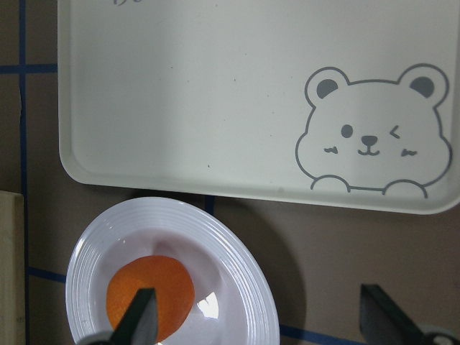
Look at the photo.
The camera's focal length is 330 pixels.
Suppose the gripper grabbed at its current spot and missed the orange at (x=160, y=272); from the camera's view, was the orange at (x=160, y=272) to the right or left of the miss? left
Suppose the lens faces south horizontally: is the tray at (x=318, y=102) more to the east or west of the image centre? west
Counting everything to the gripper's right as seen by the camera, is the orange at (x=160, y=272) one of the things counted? no
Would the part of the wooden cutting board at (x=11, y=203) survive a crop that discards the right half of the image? yes
